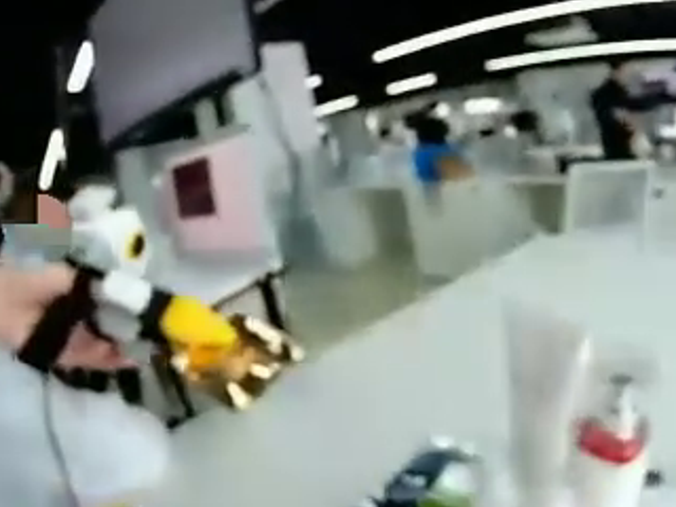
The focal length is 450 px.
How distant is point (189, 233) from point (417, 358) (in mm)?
540

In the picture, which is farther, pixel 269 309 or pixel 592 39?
pixel 592 39

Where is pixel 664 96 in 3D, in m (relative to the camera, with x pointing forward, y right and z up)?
(3.341, 3.120, 1.675)

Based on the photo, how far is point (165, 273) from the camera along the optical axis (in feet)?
2.856

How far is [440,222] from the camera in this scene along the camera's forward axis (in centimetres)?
292.4

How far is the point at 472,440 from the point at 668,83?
4.631 metres

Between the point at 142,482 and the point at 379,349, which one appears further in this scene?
the point at 379,349

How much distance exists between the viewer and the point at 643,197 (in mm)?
1601

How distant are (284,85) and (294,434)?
4453 millimetres

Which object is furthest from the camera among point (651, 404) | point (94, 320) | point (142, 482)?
point (142, 482)

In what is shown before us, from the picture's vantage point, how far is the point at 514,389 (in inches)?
9.82

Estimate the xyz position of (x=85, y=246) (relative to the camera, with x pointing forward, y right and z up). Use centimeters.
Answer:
(30.1, -19.0, 1.1)

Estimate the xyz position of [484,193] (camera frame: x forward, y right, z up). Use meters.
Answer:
(2.634, 0.890, 0.384)

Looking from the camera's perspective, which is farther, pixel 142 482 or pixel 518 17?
pixel 518 17

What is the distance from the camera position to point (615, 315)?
1.943 feet

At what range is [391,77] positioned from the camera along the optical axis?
4.998m

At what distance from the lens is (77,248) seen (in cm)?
30.2

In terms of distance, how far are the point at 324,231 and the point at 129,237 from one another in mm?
3646

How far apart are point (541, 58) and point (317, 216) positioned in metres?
2.934

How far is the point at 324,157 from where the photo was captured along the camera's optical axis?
4480mm

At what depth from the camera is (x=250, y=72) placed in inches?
21.87

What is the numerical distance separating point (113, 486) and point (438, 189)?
8.811 ft

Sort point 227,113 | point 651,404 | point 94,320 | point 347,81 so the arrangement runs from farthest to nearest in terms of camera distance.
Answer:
point 347,81, point 227,113, point 651,404, point 94,320
